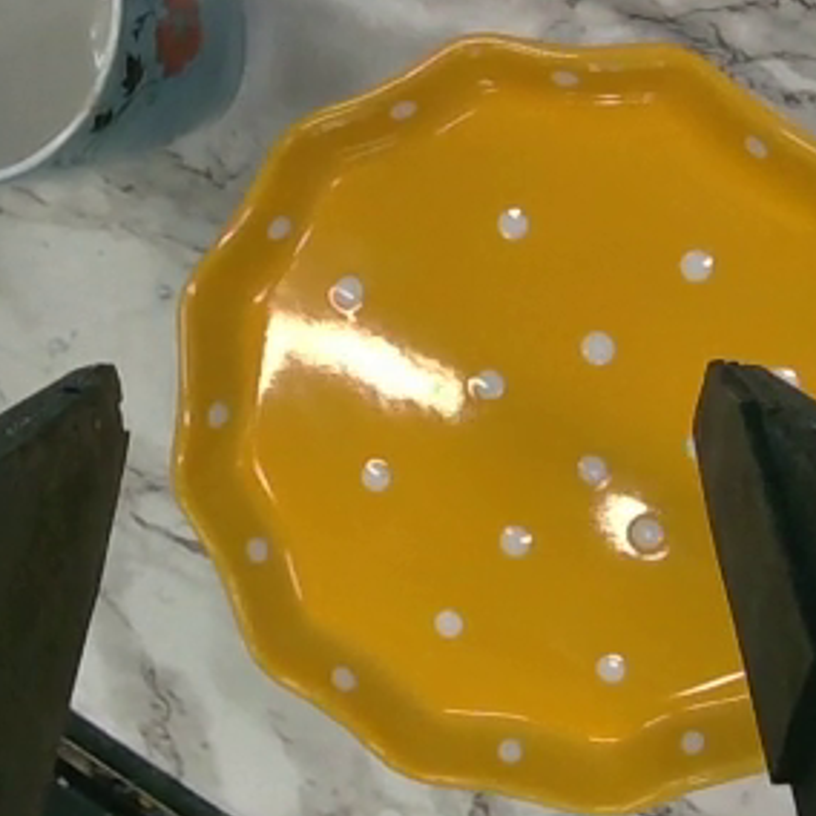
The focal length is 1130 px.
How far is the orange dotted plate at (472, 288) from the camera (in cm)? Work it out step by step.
Physical span ≈ 19.2 cm
Edge pixels: (350, 728), (742, 89)
Span in the image = √((742 - 350)² + (728 - 89)²) = 750 px
Distance = focal length × physical span / span in the image = 1130 × 19.2 / 750 = 28.9 cm
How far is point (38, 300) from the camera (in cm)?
37.8
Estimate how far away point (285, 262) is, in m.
0.302
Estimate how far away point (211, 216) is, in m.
0.361
